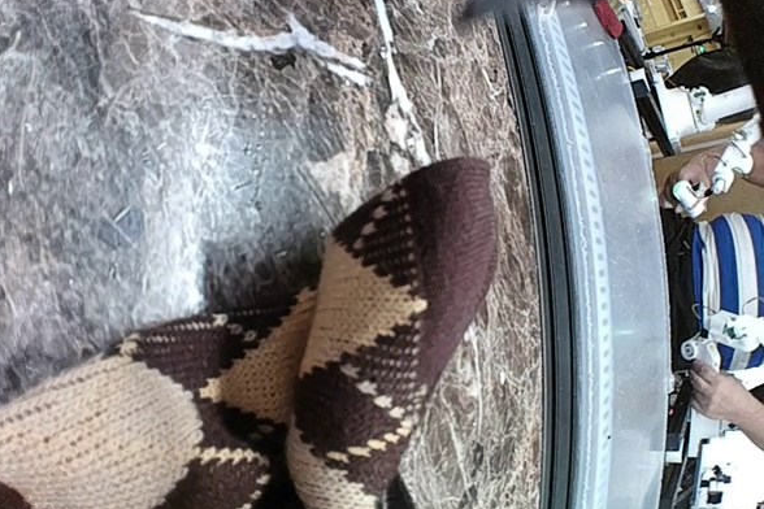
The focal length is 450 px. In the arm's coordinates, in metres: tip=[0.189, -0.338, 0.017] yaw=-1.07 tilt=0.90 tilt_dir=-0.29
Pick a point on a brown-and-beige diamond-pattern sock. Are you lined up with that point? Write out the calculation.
Brown-and-beige diamond-pattern sock: at (168, 447)
Going straight down, the gripper lands at: (321, 471)
Error right in the image ≈ -0.041 m
Error up in the image ≈ 0.016 m
Image right, in the arm's axes = (cos(yaw), sin(yaw)) = (cos(-1.07), sin(-1.07)) = (0.480, -0.877)
Image up, in the arm's axes = (-sin(yaw), cos(yaw)) = (0.877, 0.480)
Move = error right × image right + error up × image up = -0.041 × (0.480, -0.877) + 0.016 × (0.877, 0.480) = (-0.006, 0.044) m
Goal = tip + move = (0.189, -0.338) + (-0.006, 0.044) = (0.183, -0.294) m
Length of the move = √((-0.006)² + 0.044²) = 0.044 m
Lined up (within 0.02 m)? 0.044 ≥ 0.02, so no
